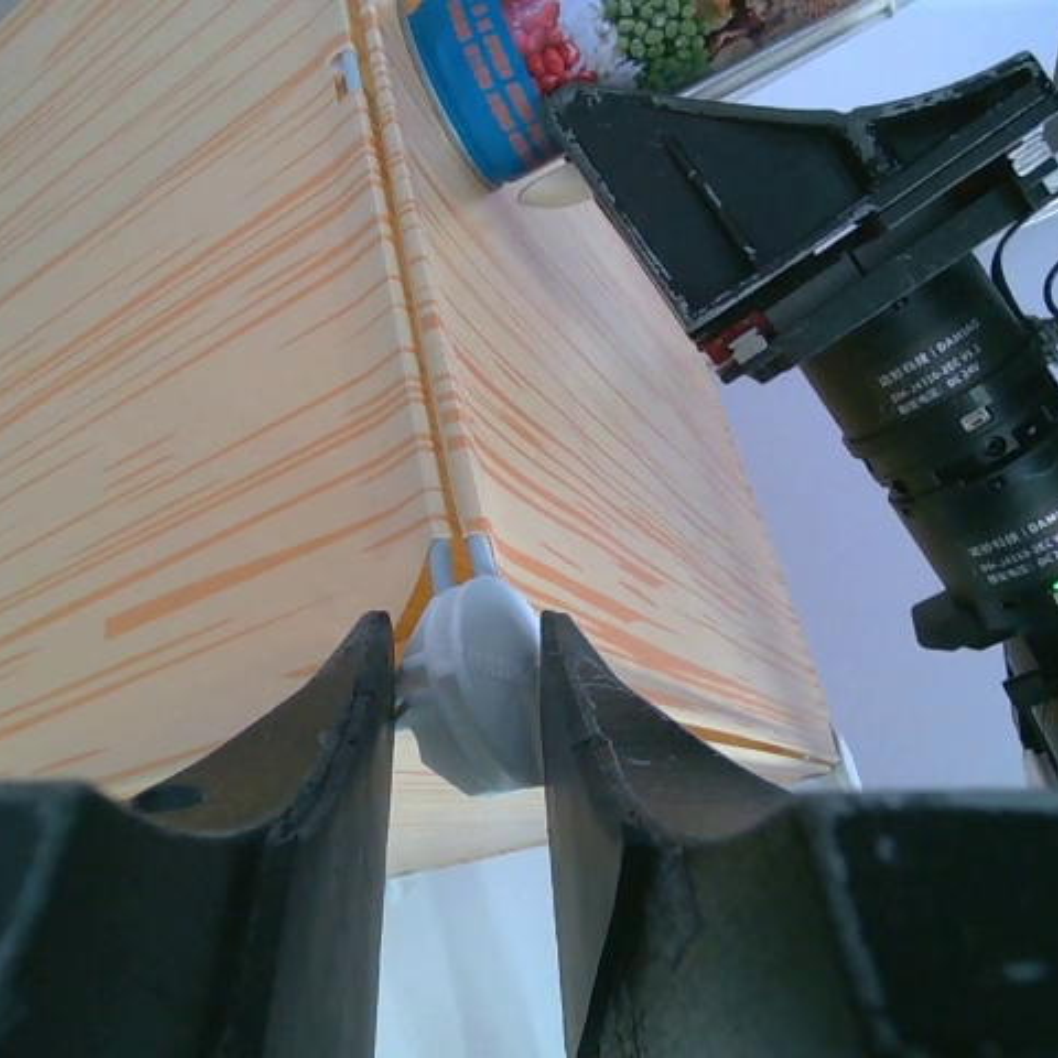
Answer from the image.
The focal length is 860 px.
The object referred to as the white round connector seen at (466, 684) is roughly 1.2 inches long.
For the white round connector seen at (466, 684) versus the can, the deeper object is the can.
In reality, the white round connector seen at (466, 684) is 0.7 inches wide.
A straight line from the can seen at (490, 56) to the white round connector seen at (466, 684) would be 8.3 inches long.
